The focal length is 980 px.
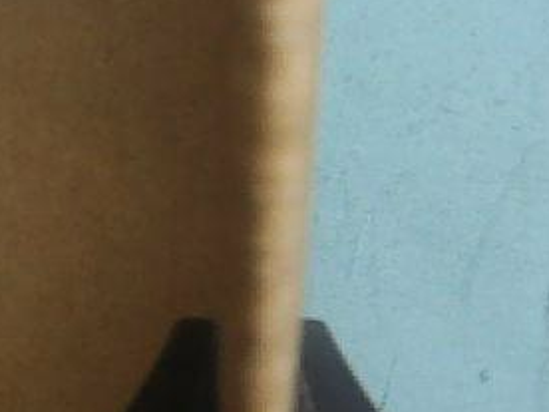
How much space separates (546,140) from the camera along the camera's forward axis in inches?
14.86

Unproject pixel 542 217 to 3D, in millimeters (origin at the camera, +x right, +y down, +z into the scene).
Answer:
(99, 4, 371)

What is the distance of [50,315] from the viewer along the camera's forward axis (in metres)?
0.174

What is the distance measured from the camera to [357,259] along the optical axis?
361 mm

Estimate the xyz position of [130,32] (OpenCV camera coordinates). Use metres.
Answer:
(-0.023, -0.027, 0.153)

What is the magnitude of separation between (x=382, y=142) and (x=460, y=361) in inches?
3.29

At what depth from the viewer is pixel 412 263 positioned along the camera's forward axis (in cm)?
36.2

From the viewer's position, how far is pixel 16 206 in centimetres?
16.6

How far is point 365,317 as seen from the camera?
35.7 cm

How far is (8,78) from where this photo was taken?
157 mm

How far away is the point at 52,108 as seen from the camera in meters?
0.158

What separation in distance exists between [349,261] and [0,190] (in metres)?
0.210

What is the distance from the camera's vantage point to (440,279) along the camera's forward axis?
362 millimetres

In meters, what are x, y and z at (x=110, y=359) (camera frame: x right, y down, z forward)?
(-0.029, 0.027, 0.178)
